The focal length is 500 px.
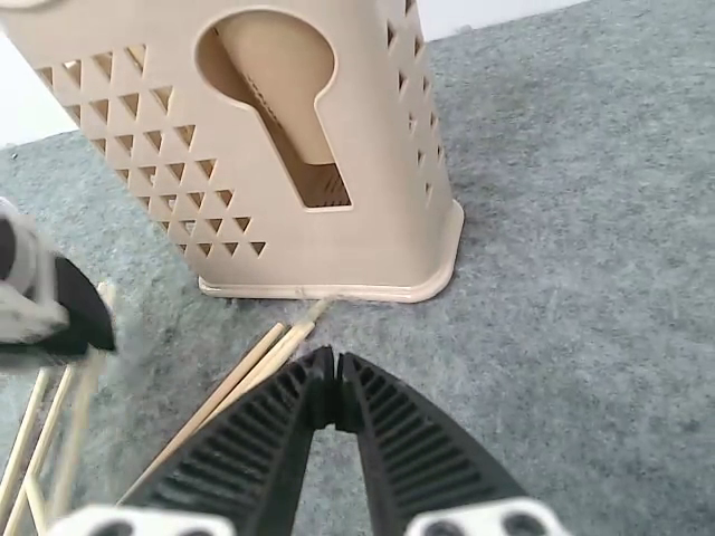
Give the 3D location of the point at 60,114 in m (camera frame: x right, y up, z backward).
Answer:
(-0.300, 0.151, -0.491)

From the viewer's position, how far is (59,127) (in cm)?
49.3

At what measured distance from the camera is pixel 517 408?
19.4cm

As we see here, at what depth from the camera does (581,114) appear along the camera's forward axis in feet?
0.952

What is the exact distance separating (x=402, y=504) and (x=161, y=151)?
0.178 meters

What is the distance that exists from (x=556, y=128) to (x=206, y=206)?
19.8 cm

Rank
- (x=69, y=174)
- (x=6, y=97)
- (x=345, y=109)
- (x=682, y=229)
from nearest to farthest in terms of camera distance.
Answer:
(x=345, y=109) < (x=682, y=229) < (x=69, y=174) < (x=6, y=97)

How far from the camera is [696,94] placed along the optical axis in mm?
273

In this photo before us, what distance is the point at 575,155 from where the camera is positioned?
10.64 inches

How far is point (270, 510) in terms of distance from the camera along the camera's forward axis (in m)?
0.080

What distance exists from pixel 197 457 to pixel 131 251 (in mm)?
274

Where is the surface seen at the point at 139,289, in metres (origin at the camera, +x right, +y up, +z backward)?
(-0.138, -0.012, -0.303)

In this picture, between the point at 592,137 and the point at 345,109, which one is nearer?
the point at 345,109

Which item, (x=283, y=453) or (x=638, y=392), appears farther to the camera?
(x=638, y=392)

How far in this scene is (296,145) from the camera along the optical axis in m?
0.196

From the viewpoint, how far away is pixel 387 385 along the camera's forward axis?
114mm

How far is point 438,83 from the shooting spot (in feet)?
1.163

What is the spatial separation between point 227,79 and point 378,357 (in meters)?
0.128

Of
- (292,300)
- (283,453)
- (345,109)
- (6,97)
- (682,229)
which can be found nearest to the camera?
(283,453)

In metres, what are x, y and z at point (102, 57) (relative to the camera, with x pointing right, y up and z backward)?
(-0.094, 0.075, -0.178)

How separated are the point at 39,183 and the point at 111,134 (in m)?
0.277

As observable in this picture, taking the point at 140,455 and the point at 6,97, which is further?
the point at 6,97

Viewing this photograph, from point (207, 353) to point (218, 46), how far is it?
0.493 ft
